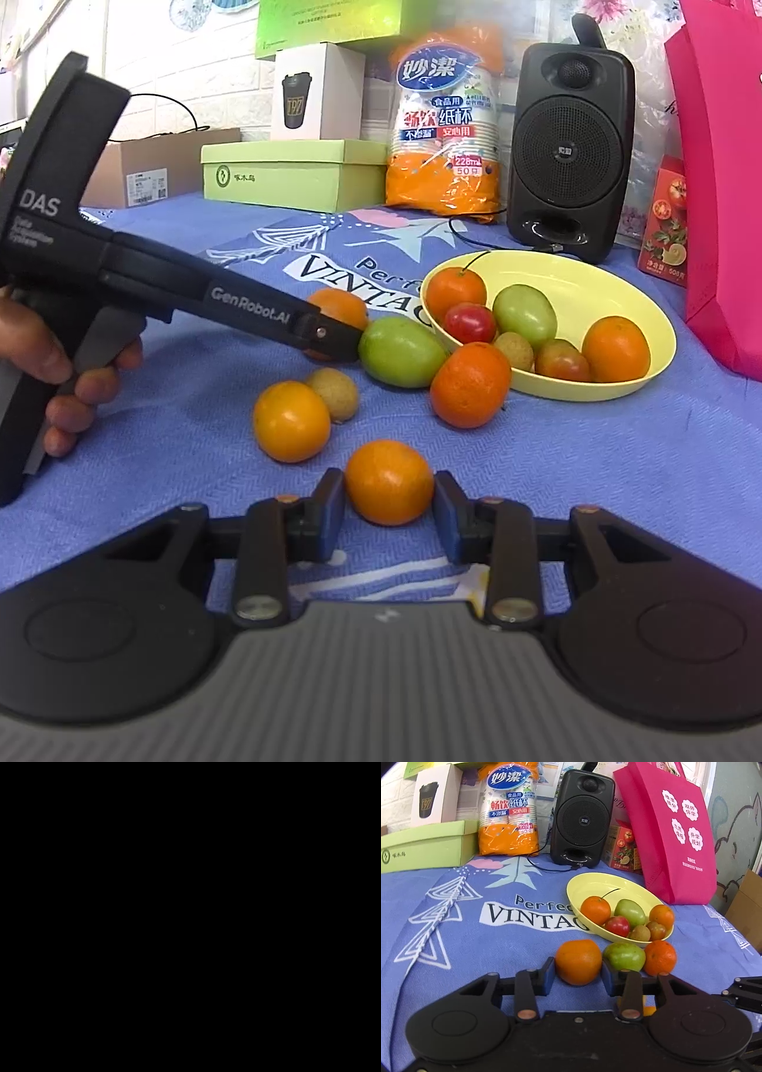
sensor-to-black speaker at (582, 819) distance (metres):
0.34
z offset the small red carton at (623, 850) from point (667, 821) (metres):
0.08
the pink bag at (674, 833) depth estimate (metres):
0.35
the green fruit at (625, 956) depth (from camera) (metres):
0.15
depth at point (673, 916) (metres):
0.24
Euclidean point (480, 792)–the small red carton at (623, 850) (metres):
0.39
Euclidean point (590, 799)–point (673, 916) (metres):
0.29
